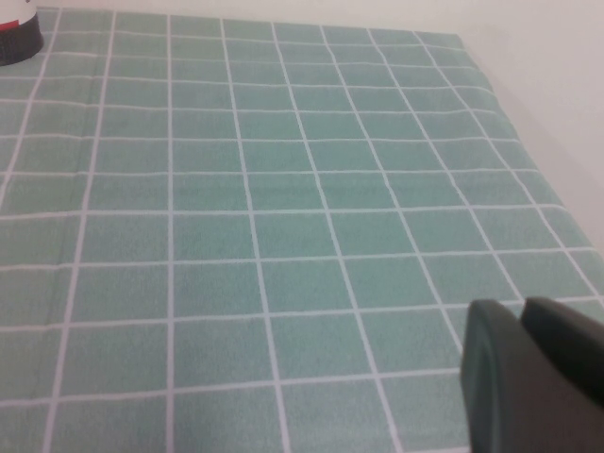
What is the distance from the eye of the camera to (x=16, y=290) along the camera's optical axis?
28.4 cm

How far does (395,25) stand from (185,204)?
0.354 m

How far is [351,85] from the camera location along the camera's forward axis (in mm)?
485

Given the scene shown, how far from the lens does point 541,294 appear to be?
33.3cm

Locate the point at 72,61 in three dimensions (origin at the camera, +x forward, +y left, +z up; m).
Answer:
(0.450, 0.174, 0.135)

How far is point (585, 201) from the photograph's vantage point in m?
0.549

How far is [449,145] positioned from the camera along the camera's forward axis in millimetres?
438

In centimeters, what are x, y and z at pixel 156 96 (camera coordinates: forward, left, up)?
(43.0, 10.4, 10.3)

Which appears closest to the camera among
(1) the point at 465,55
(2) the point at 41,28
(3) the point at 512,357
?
(3) the point at 512,357

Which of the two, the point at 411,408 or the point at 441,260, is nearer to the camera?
the point at 411,408

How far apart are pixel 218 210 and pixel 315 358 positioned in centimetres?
11.6

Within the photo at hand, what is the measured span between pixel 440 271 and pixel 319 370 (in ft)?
0.346

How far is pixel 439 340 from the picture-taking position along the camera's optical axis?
29.8cm

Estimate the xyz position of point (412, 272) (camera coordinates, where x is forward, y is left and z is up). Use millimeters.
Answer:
(331, -69, -23)

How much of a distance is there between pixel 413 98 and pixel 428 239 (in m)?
0.176

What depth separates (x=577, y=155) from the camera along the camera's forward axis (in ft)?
1.802

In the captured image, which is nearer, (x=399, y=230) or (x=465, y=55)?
(x=399, y=230)

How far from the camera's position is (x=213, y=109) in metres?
0.428

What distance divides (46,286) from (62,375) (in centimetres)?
5.4

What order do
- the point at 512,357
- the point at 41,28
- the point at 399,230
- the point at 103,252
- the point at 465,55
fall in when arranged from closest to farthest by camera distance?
the point at 512,357 → the point at 103,252 → the point at 399,230 → the point at 41,28 → the point at 465,55

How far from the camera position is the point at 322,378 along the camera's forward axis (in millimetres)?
270

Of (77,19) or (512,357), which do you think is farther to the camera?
(77,19)

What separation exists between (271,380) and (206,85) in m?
0.270
